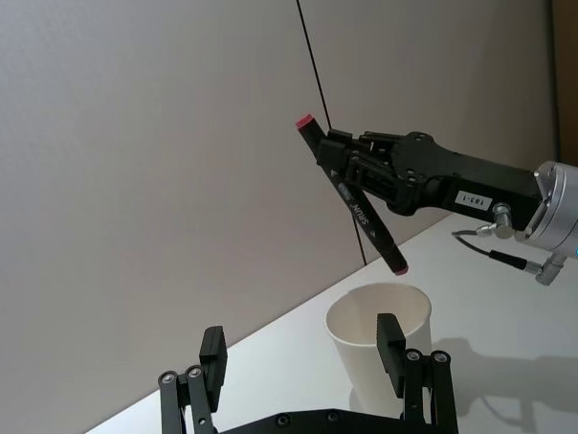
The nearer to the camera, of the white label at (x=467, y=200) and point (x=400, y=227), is the white label at (x=467, y=200).
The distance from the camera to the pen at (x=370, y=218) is 0.275 meters.
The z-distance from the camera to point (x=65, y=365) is 0.427 meters.
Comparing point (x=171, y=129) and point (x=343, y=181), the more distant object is point (x=171, y=129).
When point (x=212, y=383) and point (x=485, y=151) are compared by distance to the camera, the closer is point (x=212, y=383).
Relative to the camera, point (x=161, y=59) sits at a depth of 0.430 meters.
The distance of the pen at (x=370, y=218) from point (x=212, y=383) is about 0.164 meters.
